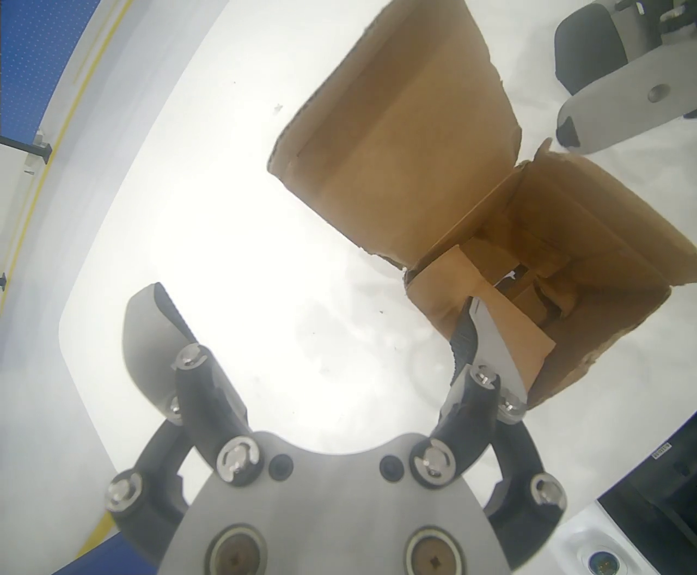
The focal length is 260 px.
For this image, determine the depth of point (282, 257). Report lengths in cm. 26 cm.
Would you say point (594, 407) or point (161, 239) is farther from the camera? Point (161, 239).
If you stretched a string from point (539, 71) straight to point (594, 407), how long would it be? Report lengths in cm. 24 cm.
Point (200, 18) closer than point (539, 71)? No.
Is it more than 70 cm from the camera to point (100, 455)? Yes.
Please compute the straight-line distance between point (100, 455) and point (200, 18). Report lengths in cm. 280 cm.
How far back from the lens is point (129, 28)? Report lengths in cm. 163 cm.
